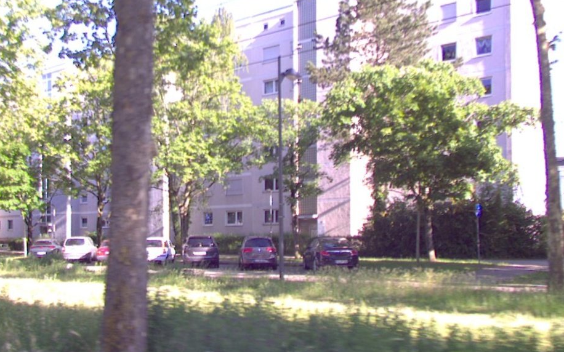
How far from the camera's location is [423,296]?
43.6ft

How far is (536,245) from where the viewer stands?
35048mm

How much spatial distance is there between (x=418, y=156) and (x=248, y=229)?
31.6 m

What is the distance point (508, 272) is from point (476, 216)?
10.9 ft

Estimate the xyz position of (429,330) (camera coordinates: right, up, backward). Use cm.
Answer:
(202, -208, -859)

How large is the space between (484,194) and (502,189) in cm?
90

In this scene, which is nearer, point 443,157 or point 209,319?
point 209,319

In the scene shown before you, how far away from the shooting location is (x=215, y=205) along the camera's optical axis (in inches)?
2219

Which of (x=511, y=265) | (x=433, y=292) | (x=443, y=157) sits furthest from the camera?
(x=511, y=265)

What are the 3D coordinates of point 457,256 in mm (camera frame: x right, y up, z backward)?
(9641, -4369, -34846)

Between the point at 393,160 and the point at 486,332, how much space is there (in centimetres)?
2283

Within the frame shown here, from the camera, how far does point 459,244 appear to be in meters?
35.4

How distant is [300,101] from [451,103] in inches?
501

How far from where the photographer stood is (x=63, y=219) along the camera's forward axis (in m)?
66.1

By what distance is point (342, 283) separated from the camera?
1347 centimetres

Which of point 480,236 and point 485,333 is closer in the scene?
point 485,333

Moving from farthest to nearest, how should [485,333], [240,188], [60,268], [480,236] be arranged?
[240,188] > [480,236] > [60,268] > [485,333]

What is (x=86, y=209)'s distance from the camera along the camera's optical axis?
218 ft

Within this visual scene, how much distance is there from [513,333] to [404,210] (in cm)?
2959

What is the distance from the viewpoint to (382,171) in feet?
85.0

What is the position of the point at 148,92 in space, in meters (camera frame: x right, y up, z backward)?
(-0.94, 0.57, -4.26)

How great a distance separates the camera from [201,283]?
52.6ft

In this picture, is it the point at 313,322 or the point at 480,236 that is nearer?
the point at 313,322
